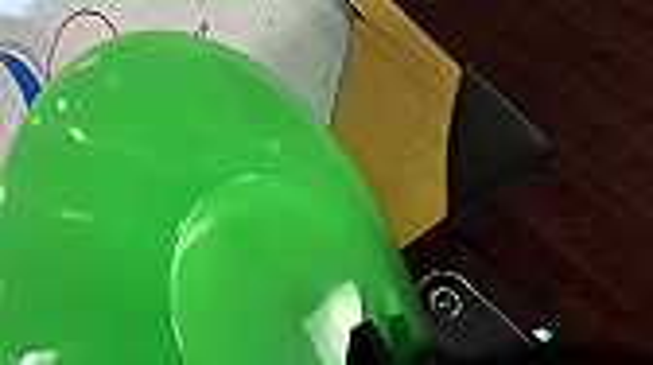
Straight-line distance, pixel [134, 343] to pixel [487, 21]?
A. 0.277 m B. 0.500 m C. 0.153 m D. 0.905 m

D.

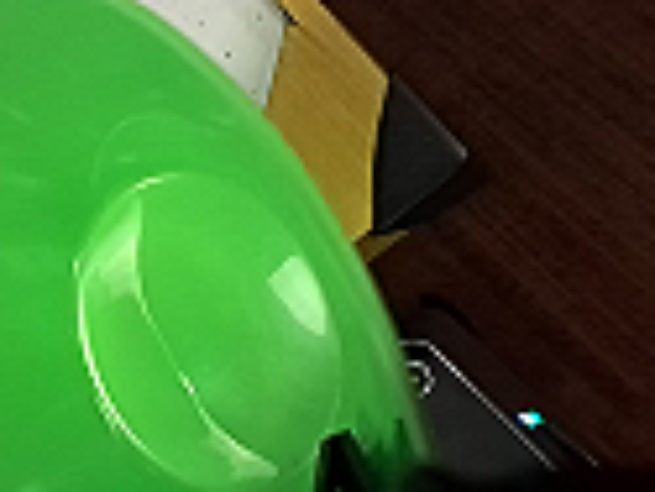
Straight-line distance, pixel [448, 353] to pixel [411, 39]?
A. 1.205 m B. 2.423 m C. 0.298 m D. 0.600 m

D.

